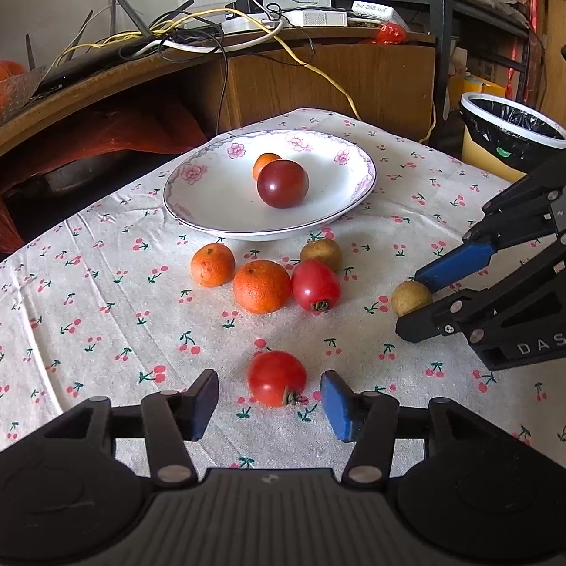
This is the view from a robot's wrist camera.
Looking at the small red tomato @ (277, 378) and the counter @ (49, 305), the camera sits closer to the small red tomato.
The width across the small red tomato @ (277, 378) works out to 0.028 m.
